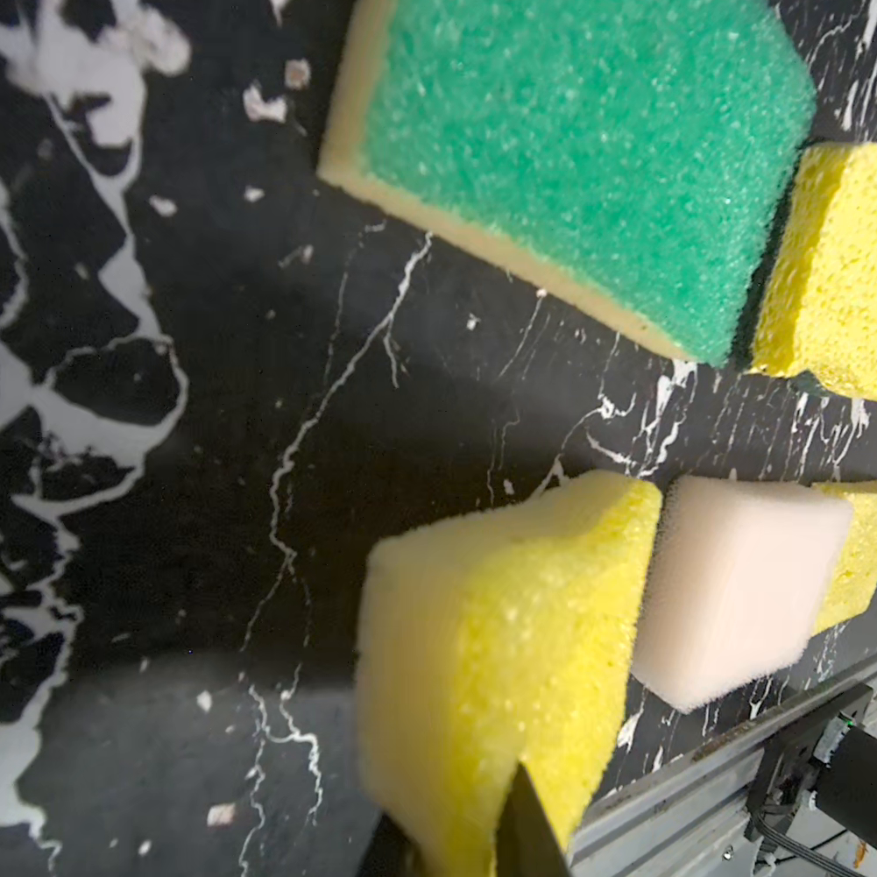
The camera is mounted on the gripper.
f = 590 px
Input: Is the pale cream sponge near [749, 547] on the gripper's right or left side?
Output: right
Input: How far in the gripper's pointing direction does the pale cream sponge near [749, 547] lie beyond the fingertips (millimeters)? No need to be exact. Number only.
Output: 102
